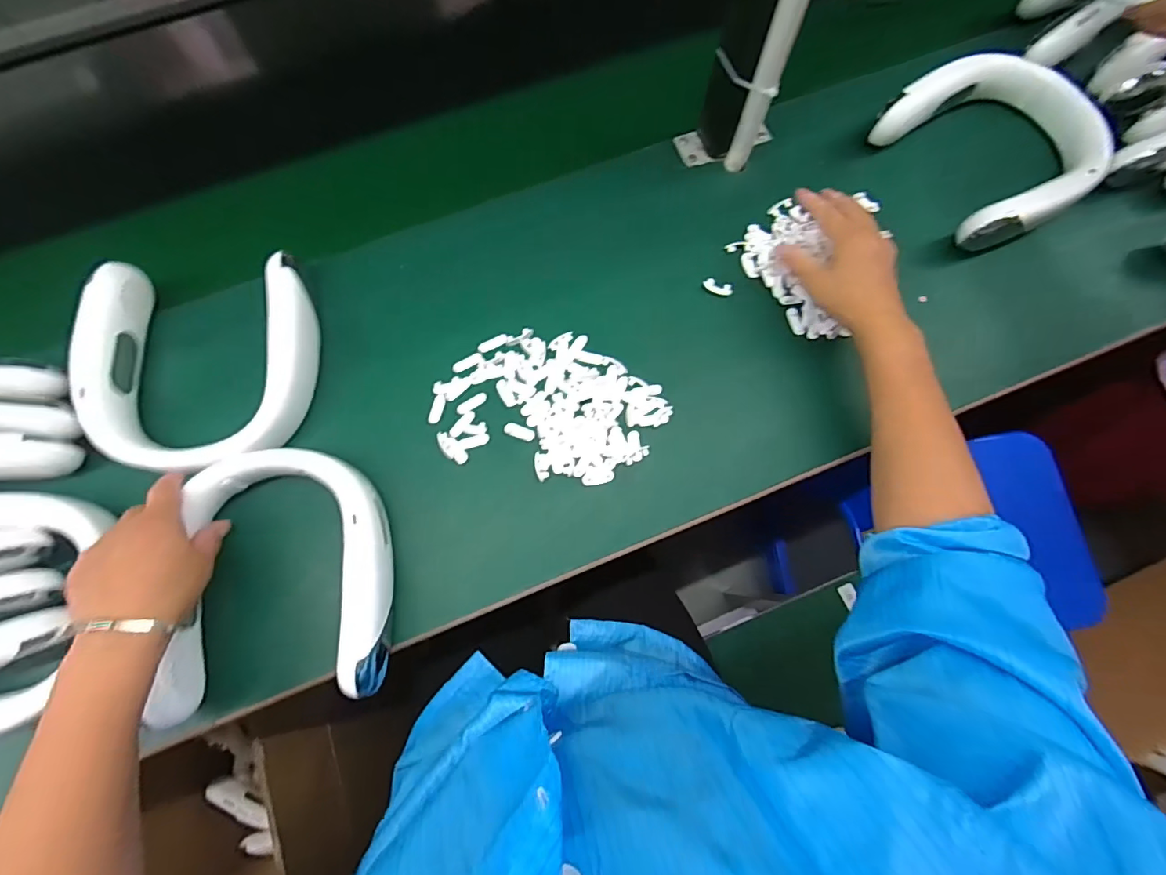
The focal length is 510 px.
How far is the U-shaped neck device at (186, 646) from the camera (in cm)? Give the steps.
Edges: (195, 474), (194, 714)
True span ≈ 19.7 cm
Apparent span = √((195 - 194)² + (714 - 474)²) = 240 px
Distance = focal length × true span / apparent span = 510 × 19.7 / 240 = 41.9 cm
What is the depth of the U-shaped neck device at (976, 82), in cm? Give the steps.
Edges: (936, 68), (1059, 213)
True span ≈ 19.4 cm
Apparent span = √((1059 - 936)² + (213 - 68)²) = 190 px
Distance = focal length × true span / apparent span = 510 × 19.4 / 190 = 52.1 cm
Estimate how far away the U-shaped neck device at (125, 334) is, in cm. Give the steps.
Edges: (68, 362), (320, 362)
True span ≈ 22.8 cm
Apparent span = 320 - 68 = 252 px
Distance = focal length × true span / apparent span = 510 × 22.8 / 252 = 46.1 cm
